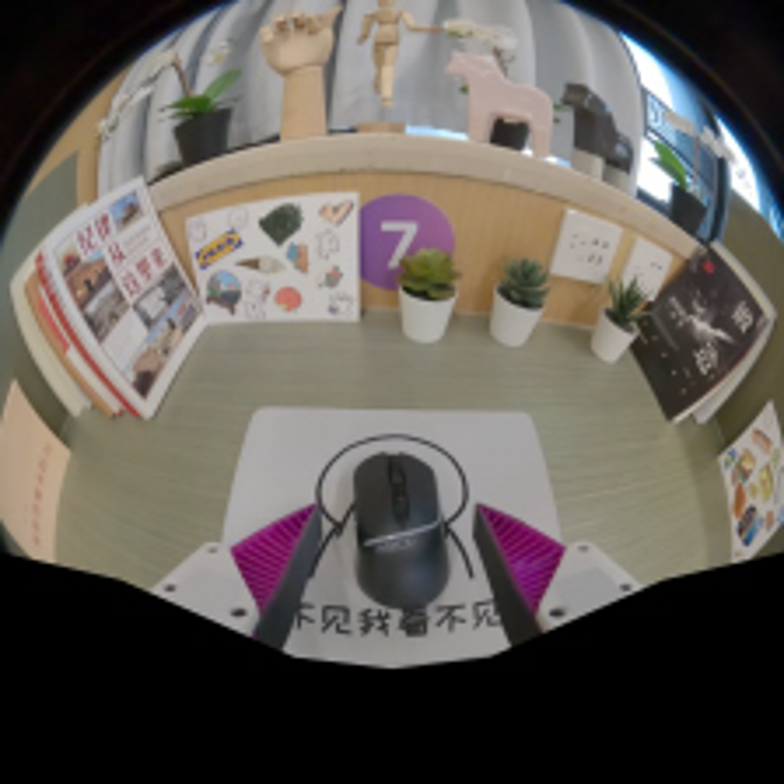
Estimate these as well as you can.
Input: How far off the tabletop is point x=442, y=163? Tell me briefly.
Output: Its height is 18.2 centimetres.
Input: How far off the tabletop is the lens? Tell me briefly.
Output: The camera is at 22.2 centimetres.
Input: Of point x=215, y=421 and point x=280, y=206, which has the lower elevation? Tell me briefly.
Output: It's point x=215, y=421.
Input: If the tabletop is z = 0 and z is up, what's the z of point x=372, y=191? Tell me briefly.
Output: It's 14.8 centimetres up.
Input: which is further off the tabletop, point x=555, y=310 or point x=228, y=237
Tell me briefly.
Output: It's point x=228, y=237.
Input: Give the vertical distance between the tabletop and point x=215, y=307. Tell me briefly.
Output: It's 2.3 centimetres up.
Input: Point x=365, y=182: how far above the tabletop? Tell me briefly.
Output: It's 15.8 centimetres up.
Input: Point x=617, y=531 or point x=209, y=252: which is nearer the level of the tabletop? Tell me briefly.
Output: It's point x=617, y=531.
